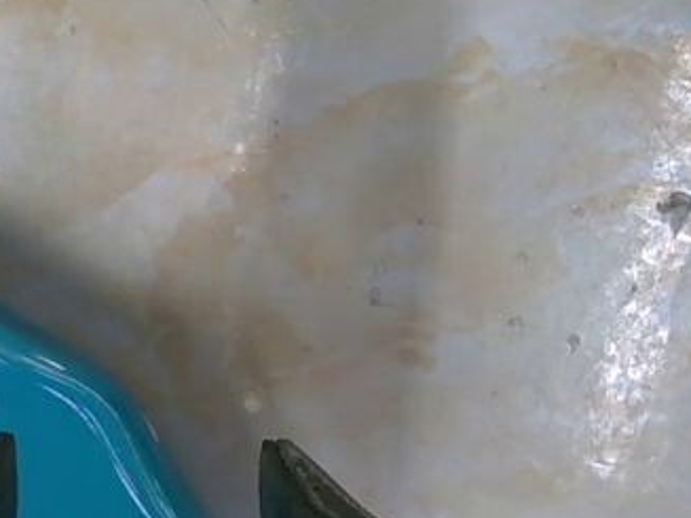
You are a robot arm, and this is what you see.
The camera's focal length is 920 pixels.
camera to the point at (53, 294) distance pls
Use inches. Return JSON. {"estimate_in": 7}
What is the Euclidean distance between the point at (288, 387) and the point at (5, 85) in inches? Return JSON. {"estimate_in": 3}
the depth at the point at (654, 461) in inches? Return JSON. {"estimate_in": 7}
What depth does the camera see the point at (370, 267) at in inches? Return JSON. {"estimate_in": 7}
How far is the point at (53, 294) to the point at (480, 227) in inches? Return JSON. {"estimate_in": 3}
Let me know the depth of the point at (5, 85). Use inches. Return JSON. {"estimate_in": 7}
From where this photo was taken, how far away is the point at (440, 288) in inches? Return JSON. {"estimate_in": 7}
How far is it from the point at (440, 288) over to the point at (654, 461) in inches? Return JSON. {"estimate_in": 2}
